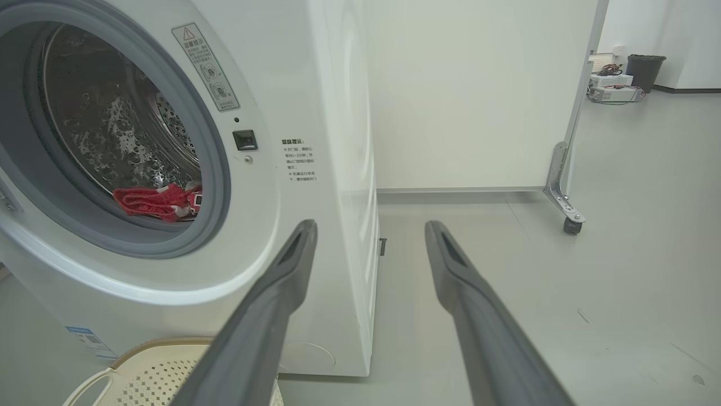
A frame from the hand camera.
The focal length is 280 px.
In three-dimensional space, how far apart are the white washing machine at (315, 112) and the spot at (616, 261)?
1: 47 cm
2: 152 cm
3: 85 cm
3
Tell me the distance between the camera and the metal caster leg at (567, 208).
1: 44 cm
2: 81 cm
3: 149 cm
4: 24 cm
2
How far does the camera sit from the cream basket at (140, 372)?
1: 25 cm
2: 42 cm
2
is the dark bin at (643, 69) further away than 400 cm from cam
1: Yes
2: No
2
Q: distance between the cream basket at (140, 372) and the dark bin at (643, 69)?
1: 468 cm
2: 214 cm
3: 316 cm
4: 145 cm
3
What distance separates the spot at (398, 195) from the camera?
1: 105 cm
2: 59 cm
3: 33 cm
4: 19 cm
1
